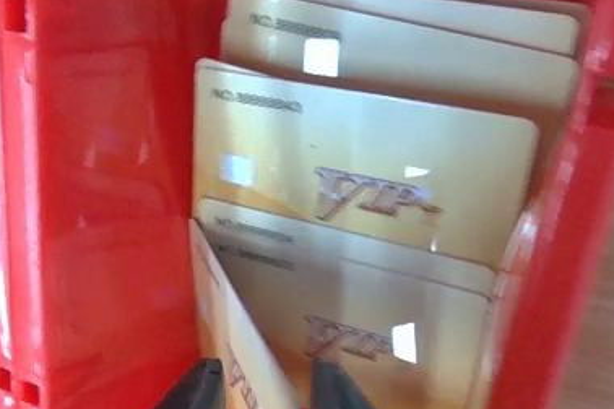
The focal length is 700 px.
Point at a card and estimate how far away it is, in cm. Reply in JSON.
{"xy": [402, 171], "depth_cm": 17.2}
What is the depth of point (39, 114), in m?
0.146
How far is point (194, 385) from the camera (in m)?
0.124
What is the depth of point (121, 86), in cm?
16.5
